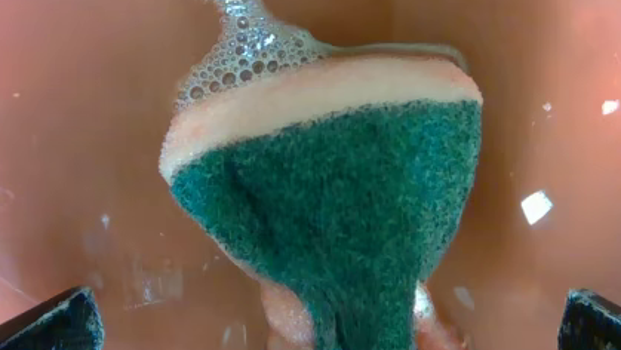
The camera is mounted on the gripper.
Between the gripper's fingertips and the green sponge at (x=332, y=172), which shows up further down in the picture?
the gripper's fingertips
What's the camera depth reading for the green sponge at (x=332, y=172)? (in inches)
2.9 inches
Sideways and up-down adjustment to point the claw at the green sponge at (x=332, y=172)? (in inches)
0.0 inches right, then 1.4 inches up
